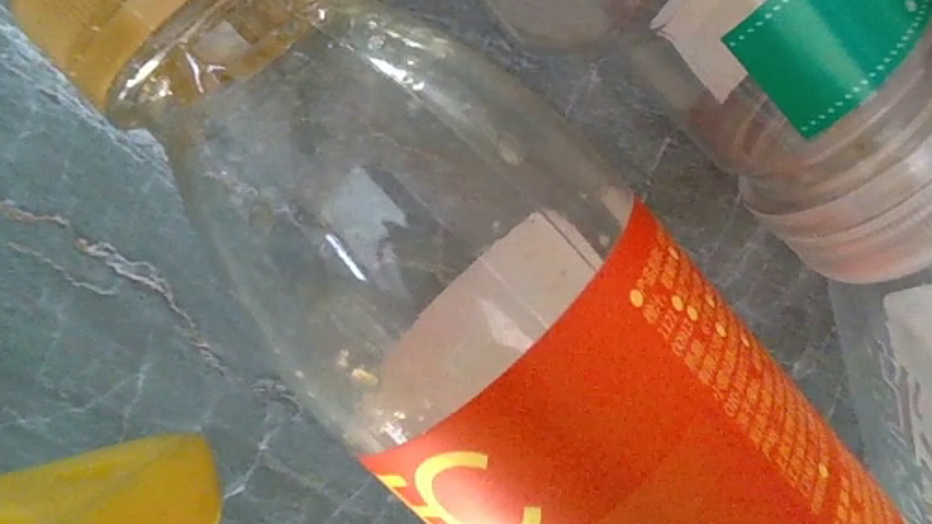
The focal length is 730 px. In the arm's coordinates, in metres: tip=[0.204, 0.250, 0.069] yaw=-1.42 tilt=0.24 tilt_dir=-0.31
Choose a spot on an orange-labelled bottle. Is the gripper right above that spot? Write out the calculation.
Orange-labelled bottle: at (662, 465)
Where the gripper would land: (579, 471)
Offset right in the image ≈ 0.010 m
Offset up in the image ≈ 0.001 m
Image right, in the arm's axes = (cos(yaw), sin(yaw)) = (cos(-1.42), sin(-1.42)) = (0.150, -0.989)
Image up, in the arm's axes = (-sin(yaw), cos(yaw)) = (0.989, 0.150)
Move = offset right × image right + offset up × image up = 0.010 × (0.150, -0.989) + 0.001 × (0.989, 0.150) = (0.002, -0.010) m
Goal = tip + move = (0.204, 0.250) + (0.002, -0.010) = (0.206, 0.240) m
Length of the move = √(0.002² + (-0.010)²) = 0.010 m
Lined up (within 0.02 m)? 0.010 < 0.02, so yes
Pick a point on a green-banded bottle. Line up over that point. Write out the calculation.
Green-banded bottle: at (829, 19)
Where the gripper would land: (579, 471)
Offset right in the image ≈ 0.035 m
Offset up in the image ≈ 0.057 m
Image right, in the arm's axes = (cos(yaw), sin(yaw)) = (cos(-1.42), sin(-1.42)) = (0.150, -0.989)
Image up, in the arm's axes = (-sin(yaw), cos(yaw)) = (0.989, 0.150)
Move = offset right × image right + offset up × image up = 0.035 × (0.150, -0.989) + 0.057 × (0.989, 0.150) = (0.062, -0.026) m
Goal = tip + move = (0.204, 0.250) + (0.062, -0.026) = (0.266, 0.224) m
Length of the move = √(0.062² + (-0.026)²) = 0.067 m
Lined up before moving (within 0.02 m)? 0.067 ≥ 0.02, so no
